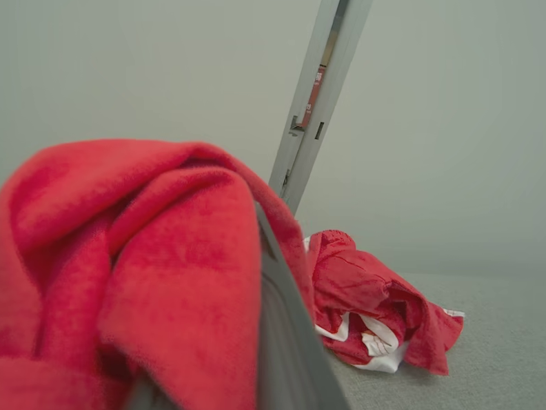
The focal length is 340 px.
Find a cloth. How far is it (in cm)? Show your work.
Pixel: (381, 327)
Opposite edges: (341, 358), (398, 274)
Size in pixels = √((398 − 341)² + (358 − 274)²) = 102 px
True size ≈ 9.7 cm
Distance from the camera = focal length × true size ÷ size in pixels = 340 × 9.7 ÷ 102 = 32.3 cm
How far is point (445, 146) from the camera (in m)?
0.70
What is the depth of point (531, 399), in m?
0.31
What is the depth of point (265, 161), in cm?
67.3
